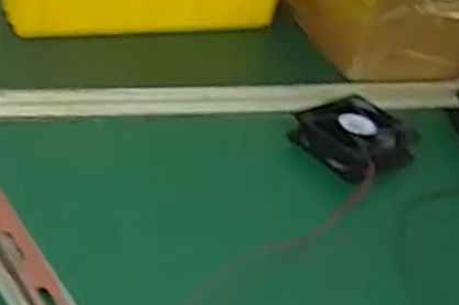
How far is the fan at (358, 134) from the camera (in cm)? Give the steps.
Edge pixels: (313, 107), (400, 169)
Physical size ≈ 9.1 cm
Size in pixels = √((400 - 313)² + (169 - 107)²) = 107 px
Focal length ≈ 750 px
Distance from the camera = focal length × physical size / size in pixels = 750 × 9.1 / 107 = 63.8 cm
